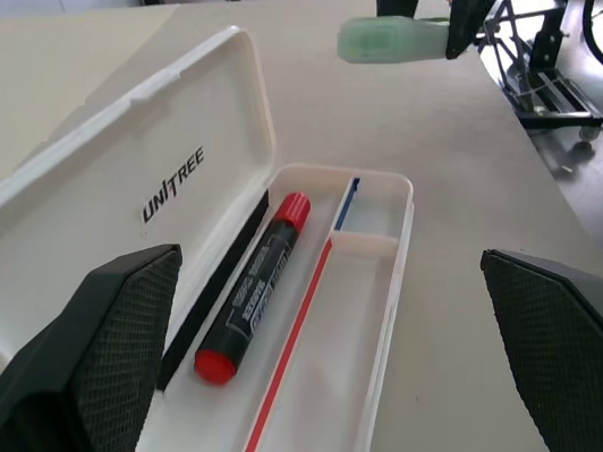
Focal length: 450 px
How much extra depth does the red-ended black marker @ (x=254, y=290) have over the point at (x=20, y=261)?
Compared with the point at (x=20, y=261), the red-ended black marker @ (x=254, y=290) is farther from the lens by 6.8 centimetres.
How much extra depth does the point at (x=210, y=290) have over the point at (x=91, y=427)?
Compared with the point at (x=91, y=427), the point at (x=210, y=290) is farther from the lens by 14.2 centimetres.
How much extra depth does the point at (x=346, y=199) have over the point at (x=328, y=442)?
Compared with the point at (x=328, y=442), the point at (x=346, y=199) is farther from the lens by 11.0 centimetres.
How much extra depth does the point at (x=533, y=188) have over the point at (x=568, y=418)?
Compared with the point at (x=568, y=418), the point at (x=533, y=188) is farther from the lens by 21.2 centimetres.
